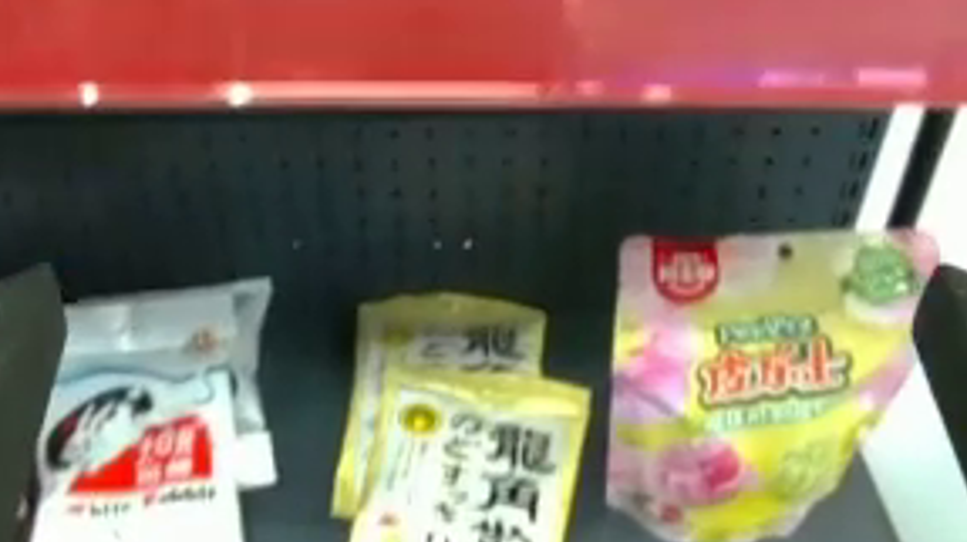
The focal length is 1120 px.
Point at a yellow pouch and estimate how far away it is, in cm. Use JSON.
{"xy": [456, 533], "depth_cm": 65.6}
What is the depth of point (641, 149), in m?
0.733
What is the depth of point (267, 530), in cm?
68.7
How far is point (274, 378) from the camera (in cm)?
77.6
